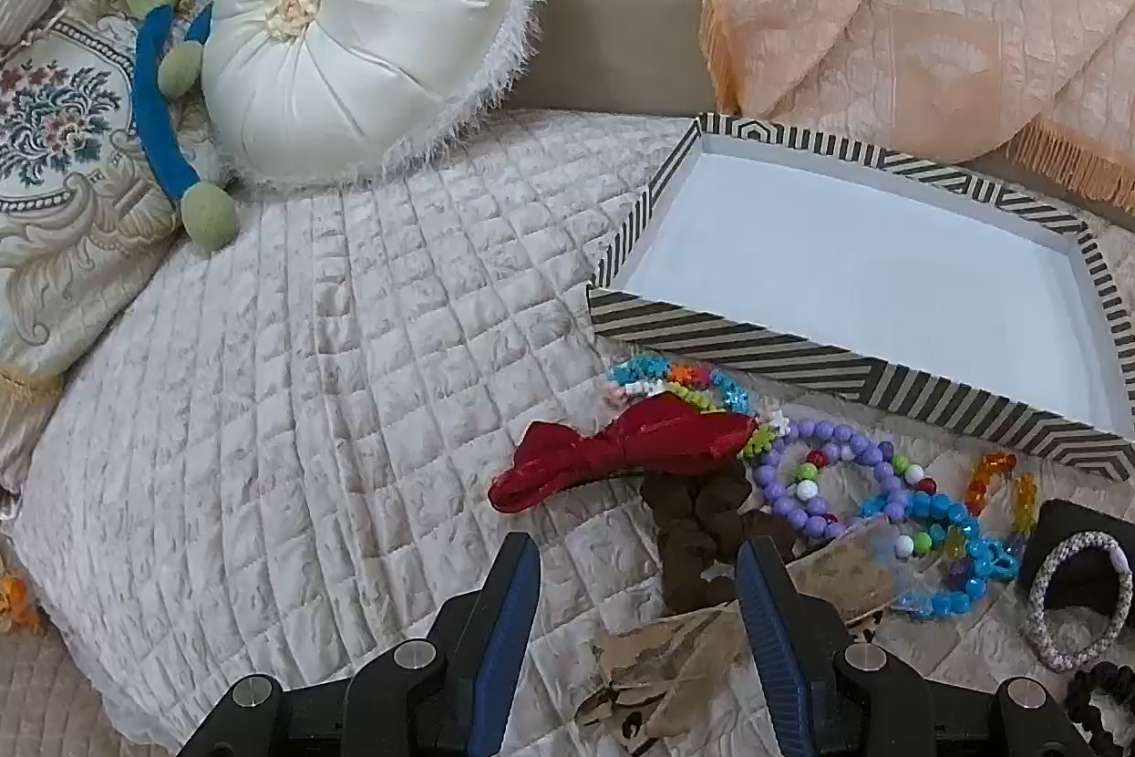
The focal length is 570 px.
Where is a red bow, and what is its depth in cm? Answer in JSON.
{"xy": [660, 432], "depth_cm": 22.9}
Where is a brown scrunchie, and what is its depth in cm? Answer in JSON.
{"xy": [696, 511], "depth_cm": 22.3}
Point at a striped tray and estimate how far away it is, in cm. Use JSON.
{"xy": [918, 395], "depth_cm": 24.8}
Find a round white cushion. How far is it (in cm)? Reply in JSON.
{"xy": [371, 12], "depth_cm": 34.0}
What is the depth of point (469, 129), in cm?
42.7
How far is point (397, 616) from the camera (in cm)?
21.8
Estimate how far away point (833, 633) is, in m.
0.08
